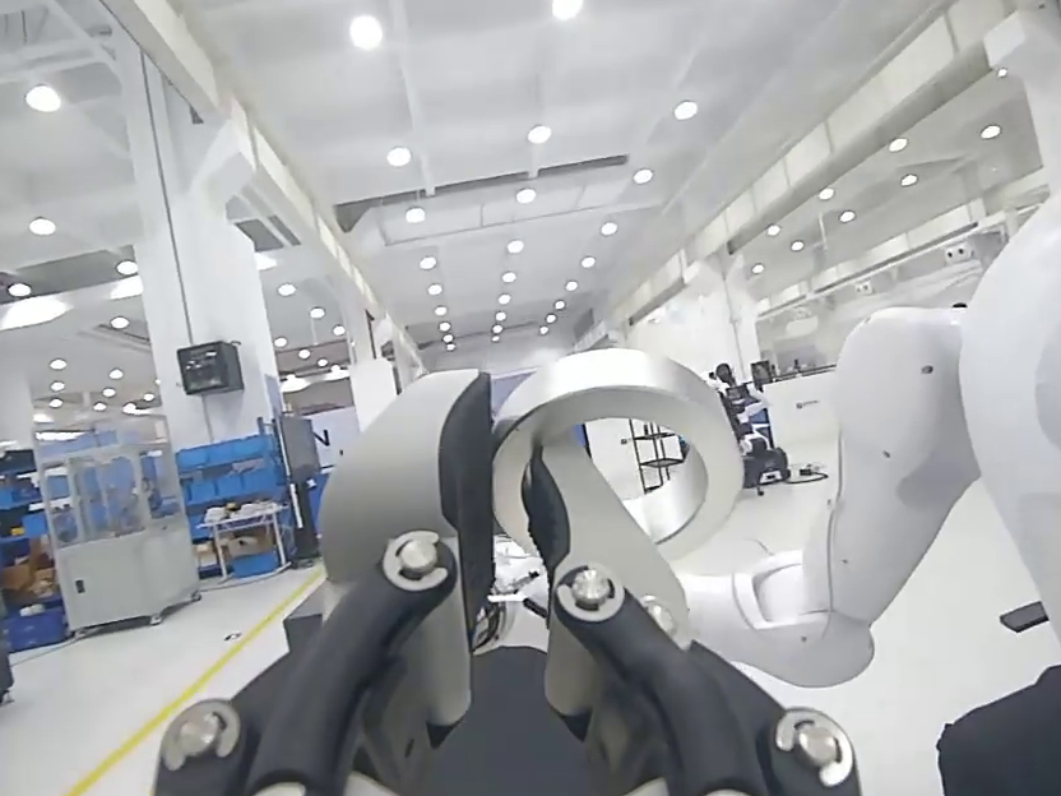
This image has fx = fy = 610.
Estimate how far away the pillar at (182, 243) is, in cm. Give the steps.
True size ≈ 106.2 cm
Opposite edges: (136, 249), (246, 235)
Apparent size = √((246 − 136)² + (249 − 235)²) = 111 px
Distance = focal length × true size ÷ apparent size = 610 × 106.2 ÷ 111 = 583.6 cm
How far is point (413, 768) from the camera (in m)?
0.087
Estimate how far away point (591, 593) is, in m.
0.085
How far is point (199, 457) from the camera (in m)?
6.440
